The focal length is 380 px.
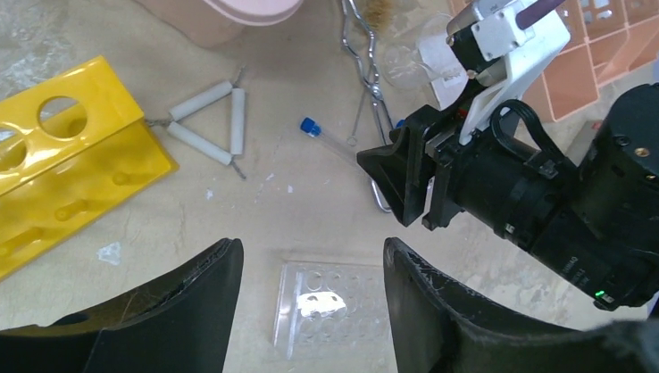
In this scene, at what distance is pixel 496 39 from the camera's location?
0.177 m

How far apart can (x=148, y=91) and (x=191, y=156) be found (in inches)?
2.34

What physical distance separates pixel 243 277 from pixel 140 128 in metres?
0.148

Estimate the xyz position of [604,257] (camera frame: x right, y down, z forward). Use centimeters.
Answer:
(13.8, 3.6, 19.0)

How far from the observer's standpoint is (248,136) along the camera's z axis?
334 millimetres

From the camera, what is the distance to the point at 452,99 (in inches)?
16.90

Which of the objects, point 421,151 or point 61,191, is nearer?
point 421,151

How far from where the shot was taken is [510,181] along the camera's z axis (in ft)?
0.718

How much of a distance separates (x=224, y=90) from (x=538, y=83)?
299mm

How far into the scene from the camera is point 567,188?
0.194 m

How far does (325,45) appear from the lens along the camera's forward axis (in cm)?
36.3

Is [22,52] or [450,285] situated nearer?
[450,285]

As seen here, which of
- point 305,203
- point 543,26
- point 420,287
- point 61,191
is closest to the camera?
point 420,287

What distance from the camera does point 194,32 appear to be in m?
0.284

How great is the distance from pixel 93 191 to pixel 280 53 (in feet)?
0.621

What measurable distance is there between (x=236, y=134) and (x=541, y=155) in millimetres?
224

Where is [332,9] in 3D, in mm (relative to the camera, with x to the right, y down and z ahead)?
(3, -170, 365)

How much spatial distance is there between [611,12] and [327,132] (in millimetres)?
368

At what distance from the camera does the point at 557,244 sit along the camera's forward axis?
0.204 m

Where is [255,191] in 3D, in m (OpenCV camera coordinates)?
(-0.065, 0.004, 0.337)

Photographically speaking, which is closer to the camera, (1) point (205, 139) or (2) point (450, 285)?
(2) point (450, 285)

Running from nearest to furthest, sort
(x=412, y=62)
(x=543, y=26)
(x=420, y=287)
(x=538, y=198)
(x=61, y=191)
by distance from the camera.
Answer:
1. (x=420, y=287)
2. (x=543, y=26)
3. (x=538, y=198)
4. (x=61, y=191)
5. (x=412, y=62)

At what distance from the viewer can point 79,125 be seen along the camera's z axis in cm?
20.7
